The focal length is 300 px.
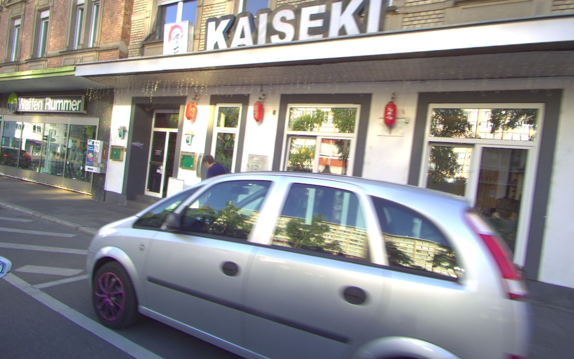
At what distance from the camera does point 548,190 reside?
479 centimetres

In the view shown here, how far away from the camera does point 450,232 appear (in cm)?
173

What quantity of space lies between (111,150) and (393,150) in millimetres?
8805

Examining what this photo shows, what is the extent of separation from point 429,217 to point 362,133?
14.9ft

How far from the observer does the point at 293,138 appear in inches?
277

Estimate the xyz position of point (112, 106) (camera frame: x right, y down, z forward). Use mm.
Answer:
(-5768, -2547, 9667)

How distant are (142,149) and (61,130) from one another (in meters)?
5.20

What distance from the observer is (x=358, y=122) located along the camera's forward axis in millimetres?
6218

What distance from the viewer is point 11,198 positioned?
348 inches

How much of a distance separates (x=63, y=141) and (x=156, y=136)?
4817 millimetres

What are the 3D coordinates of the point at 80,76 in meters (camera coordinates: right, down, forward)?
(-5.99, -3.09, 8.50)

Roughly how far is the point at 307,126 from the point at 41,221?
8656 mm

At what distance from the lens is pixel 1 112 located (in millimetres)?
13300

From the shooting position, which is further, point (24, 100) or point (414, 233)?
point (24, 100)

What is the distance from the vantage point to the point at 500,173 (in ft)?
30.5

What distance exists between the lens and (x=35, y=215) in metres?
7.02

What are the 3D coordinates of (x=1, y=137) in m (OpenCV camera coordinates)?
(-12.94, -2.15, 13.29)

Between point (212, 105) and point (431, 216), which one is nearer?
point (431, 216)

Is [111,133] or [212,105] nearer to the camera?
[212,105]

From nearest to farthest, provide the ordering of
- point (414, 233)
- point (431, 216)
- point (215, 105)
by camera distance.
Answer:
point (431, 216)
point (414, 233)
point (215, 105)

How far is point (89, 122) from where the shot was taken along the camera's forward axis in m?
10.3

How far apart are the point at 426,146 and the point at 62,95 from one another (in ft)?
41.9

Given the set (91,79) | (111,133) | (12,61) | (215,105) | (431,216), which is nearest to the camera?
(431,216)
